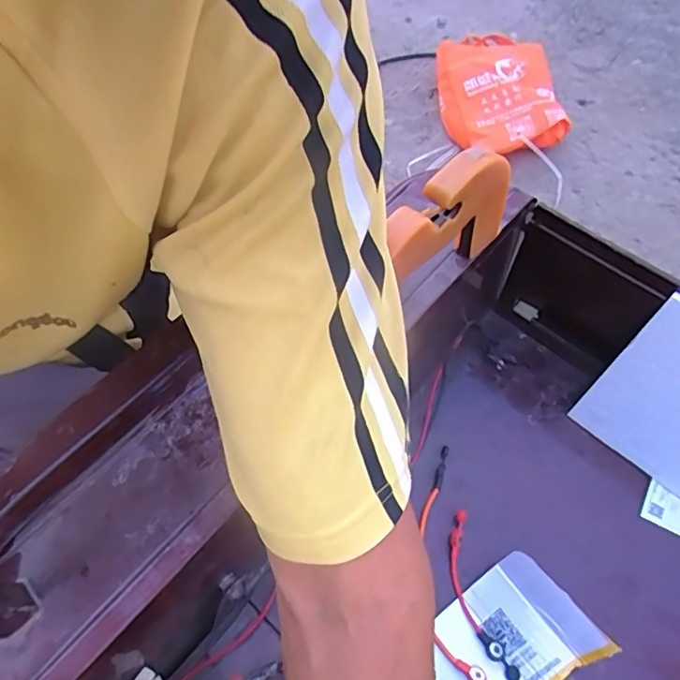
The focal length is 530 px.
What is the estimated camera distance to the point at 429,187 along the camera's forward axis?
36.0cm

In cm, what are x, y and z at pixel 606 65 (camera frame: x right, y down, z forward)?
(58.9, -60.8, 118.2)

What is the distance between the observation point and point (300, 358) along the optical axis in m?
0.21

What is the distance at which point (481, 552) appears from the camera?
532mm

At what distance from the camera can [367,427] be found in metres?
0.23

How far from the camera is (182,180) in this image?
0.607ft

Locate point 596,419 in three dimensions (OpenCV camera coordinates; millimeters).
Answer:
(276, 85, 575)

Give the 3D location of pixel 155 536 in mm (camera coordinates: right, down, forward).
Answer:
(-131, 139, 379)

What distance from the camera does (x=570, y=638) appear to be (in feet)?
1.53

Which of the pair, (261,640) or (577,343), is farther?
(577,343)

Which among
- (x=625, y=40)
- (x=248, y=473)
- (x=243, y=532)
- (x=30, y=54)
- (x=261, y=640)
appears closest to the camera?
(x=30, y=54)

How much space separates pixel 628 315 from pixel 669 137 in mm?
916

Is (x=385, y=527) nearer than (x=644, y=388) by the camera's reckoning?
Yes

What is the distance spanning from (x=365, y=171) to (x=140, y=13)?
0.09 metres

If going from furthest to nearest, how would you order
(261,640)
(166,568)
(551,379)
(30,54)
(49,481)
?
(551,379), (261,640), (166,568), (49,481), (30,54)

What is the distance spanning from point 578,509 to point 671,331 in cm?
20.4

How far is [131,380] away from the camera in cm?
30.6

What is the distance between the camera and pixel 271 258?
19.9cm

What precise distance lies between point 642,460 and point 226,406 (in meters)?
0.49

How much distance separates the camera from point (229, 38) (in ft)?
0.53

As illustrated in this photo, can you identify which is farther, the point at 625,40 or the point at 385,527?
the point at 625,40

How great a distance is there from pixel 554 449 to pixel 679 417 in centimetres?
12.6

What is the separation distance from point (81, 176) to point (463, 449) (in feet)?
1.61
